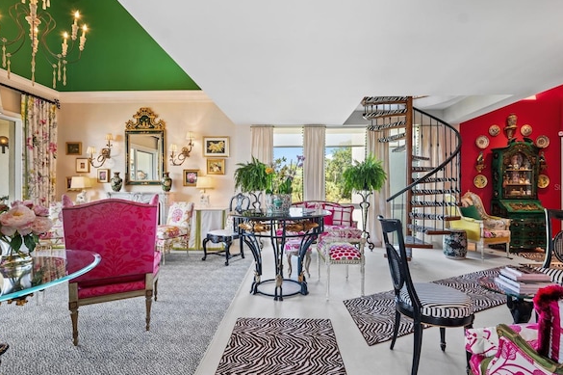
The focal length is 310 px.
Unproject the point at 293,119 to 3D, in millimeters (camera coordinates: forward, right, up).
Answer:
(5576, 208, 1229)

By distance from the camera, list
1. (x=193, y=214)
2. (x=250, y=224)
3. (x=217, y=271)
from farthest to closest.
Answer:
(x=193, y=214) > (x=217, y=271) > (x=250, y=224)

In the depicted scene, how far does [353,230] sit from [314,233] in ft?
2.67

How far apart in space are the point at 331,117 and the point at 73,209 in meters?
4.15

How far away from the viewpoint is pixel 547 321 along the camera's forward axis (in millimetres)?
997

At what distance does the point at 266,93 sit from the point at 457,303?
3.13 meters

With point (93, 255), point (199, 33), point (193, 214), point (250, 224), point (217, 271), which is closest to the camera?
point (93, 255)

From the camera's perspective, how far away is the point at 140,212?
2.46 meters

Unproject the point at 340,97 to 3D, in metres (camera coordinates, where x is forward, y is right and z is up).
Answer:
(4.20, 0.79, 1.21)

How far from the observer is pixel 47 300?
319 centimetres

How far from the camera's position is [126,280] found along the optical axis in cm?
244

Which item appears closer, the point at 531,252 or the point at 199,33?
the point at 199,33

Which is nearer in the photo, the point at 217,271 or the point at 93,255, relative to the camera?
the point at 93,255

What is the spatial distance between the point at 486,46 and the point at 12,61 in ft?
20.6

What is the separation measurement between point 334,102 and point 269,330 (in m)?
3.17

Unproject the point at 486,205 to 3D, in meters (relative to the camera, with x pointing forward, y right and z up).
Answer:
(5.92, 3.91, -0.35)

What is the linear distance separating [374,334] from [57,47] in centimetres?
705

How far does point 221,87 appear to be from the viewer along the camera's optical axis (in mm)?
3784

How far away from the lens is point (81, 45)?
258 centimetres

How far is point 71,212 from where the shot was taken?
2287mm

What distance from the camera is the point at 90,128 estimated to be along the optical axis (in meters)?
5.95

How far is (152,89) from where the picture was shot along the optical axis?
594cm

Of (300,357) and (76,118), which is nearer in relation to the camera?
(300,357)
